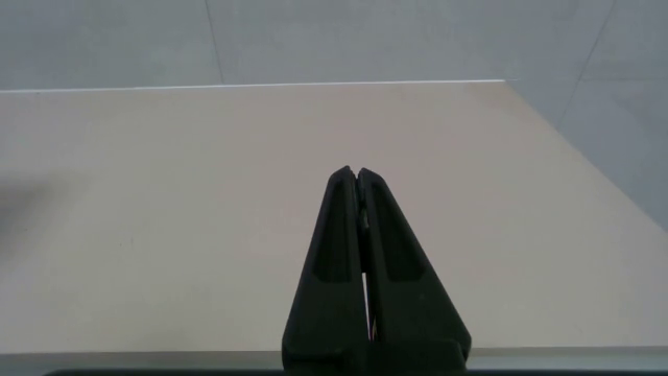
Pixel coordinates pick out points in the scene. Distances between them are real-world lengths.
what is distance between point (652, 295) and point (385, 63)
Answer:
Roughly 0.508 m
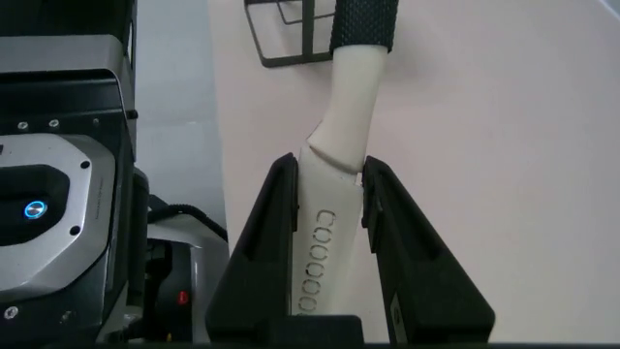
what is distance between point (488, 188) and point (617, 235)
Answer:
Roughly 0.099 m
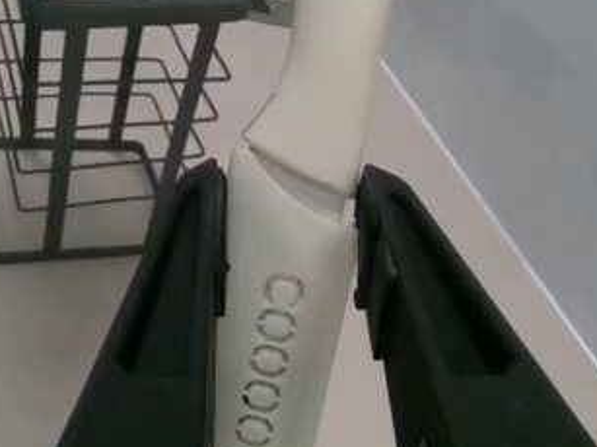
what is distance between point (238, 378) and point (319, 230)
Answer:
Roughly 0.034 m
